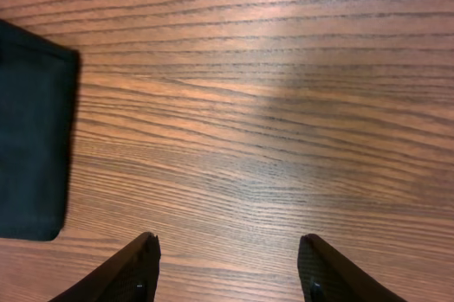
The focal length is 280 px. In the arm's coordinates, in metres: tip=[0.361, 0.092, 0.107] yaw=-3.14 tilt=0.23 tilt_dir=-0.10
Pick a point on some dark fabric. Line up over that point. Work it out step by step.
Dark fabric: at (16, 72)
Where the gripper would land: (266, 132)
Error right in the picture ≈ -0.206 m
Error up in the picture ≈ 0.033 m
Picture right, in the arm's axes = (cos(yaw), sin(yaw)) = (cos(-3.14), sin(-3.14)) = (-1.000, -0.002)
Picture up, in the arm's axes = (-sin(yaw), cos(yaw)) = (0.002, -1.000)
Move = error right × picture right + error up × picture up = -0.206 × (-1.000, -0.002) + 0.033 × (0.002, -1.000) = (0.206, -0.033) m
Target = tip + move = (0.361, 0.092) + (0.206, -0.033) = (0.567, 0.059) m
Length of the move = √(0.206² + (-0.033)²) = 0.209 m
Lined up to begin with (within 0.02 m)? 0.209 ≥ 0.02, so no
